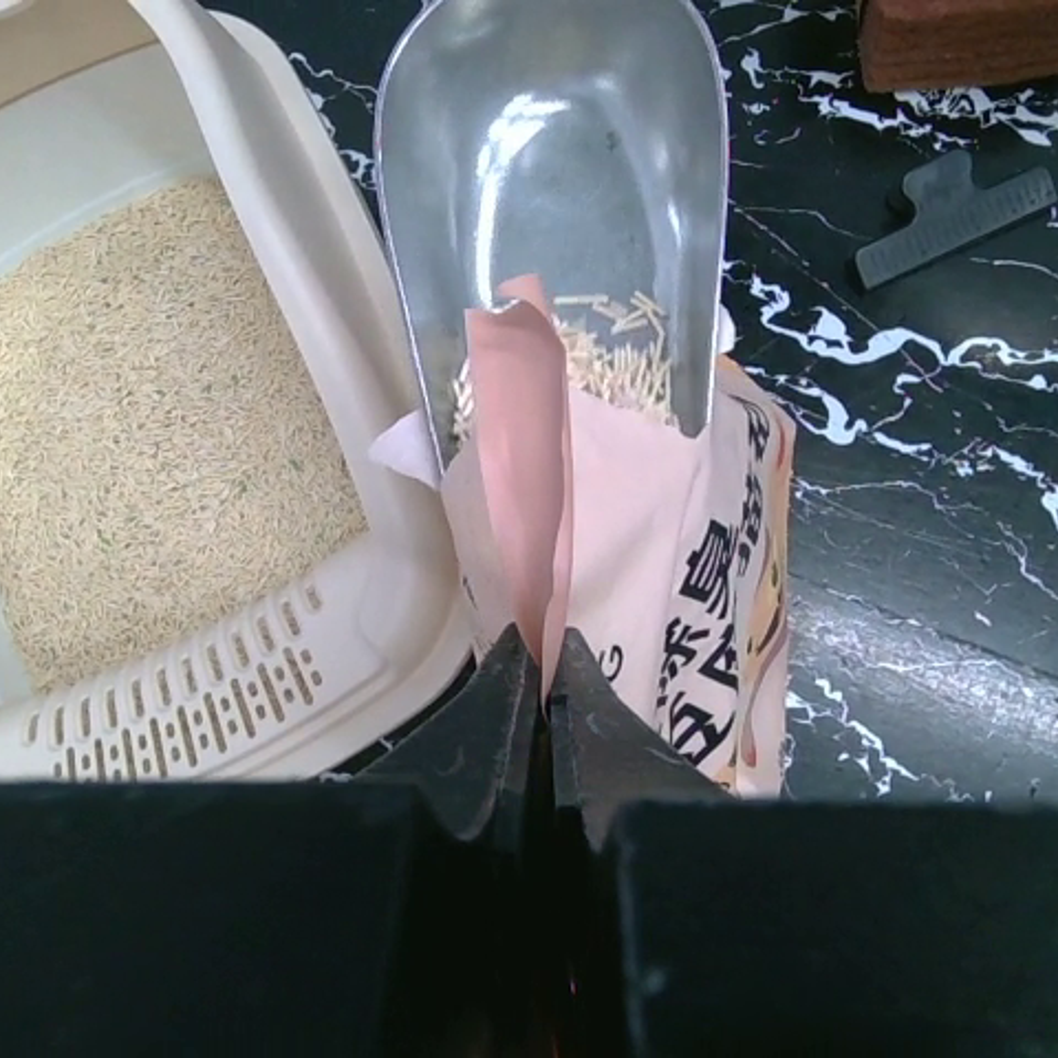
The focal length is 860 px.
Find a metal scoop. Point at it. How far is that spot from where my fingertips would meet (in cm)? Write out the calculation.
Where the fingertips would meet: at (543, 648), depth ≈ 14.9 cm
Metal scoop: at (554, 131), depth ≈ 19.3 cm
Forward = object depth - fingertip depth = 19.3 - 14.9 = 4.4 cm
Right of the fingertips ≈ 0.2 cm
Down from the fingertips ≈ -11.1 cm
Total distance = √(forward² + right² + down²) = √(4.4² + 0.2² + (-11.1)²) = 11.9 cm
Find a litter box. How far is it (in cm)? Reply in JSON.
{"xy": [5, 120], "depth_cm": 41.4}
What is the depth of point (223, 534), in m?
0.432
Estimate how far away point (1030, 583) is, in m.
0.382
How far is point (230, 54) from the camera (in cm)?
34.8
